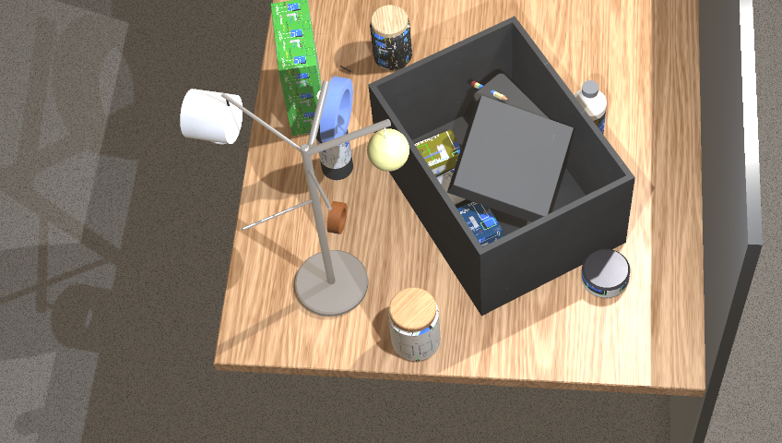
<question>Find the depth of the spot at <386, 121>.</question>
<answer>approximately 2.30 m</answer>
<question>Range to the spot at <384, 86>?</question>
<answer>approximately 2.69 m</answer>
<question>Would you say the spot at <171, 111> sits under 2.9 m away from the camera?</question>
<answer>nope</answer>
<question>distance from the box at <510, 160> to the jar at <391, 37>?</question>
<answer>approximately 0.42 m</answer>
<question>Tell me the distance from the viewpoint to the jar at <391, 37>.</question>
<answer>approximately 2.88 m</answer>
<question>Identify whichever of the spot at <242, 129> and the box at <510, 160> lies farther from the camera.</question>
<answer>the spot at <242, 129></answer>
